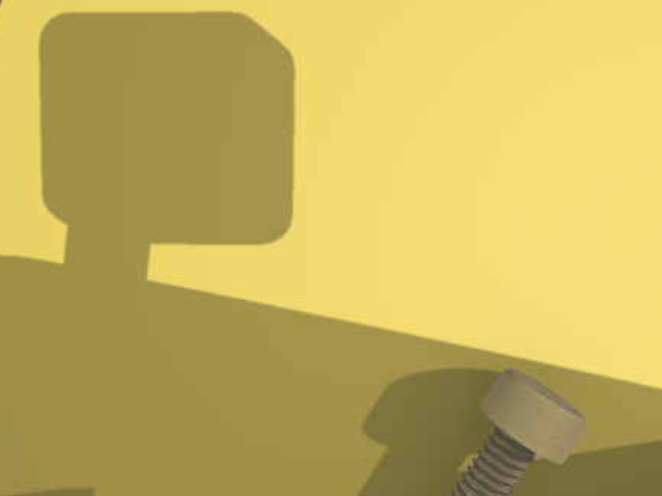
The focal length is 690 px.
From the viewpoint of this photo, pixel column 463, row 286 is 0.139 m away.
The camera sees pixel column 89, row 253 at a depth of 0.146 m.
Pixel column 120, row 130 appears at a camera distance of 0.144 m.
